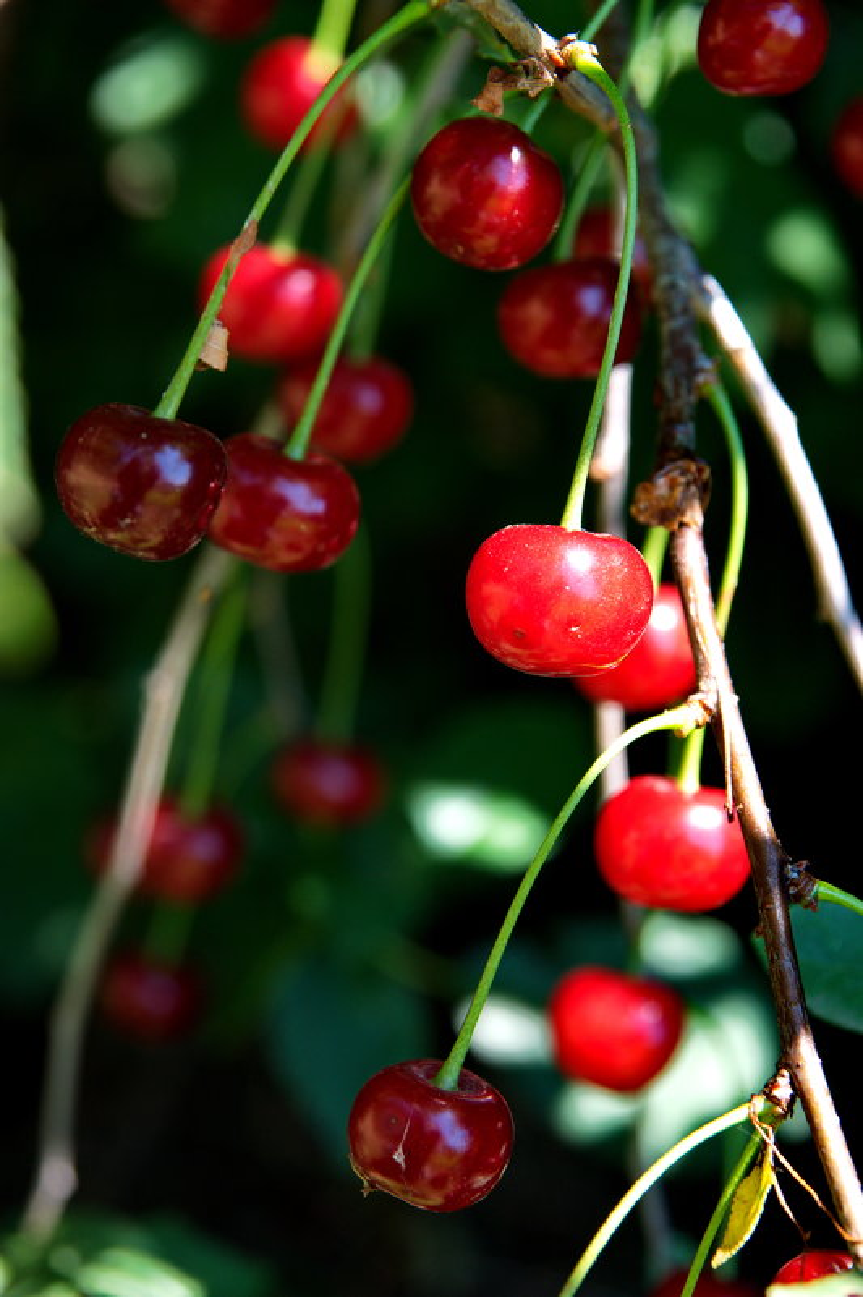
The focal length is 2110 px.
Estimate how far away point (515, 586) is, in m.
0.21
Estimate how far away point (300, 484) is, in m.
0.24
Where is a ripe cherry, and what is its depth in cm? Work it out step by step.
Location: (557, 598)
Endpoints: (467, 590), (650, 608)
Size in the image = √((650 − 467)² + (608 − 590)²) = 184 px
Actual size ≈ 1.8 cm
Depth = focal length × actual size / size in the image = 2110 × 1.8 / 184 = 20.6 cm
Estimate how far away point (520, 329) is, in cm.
25.1
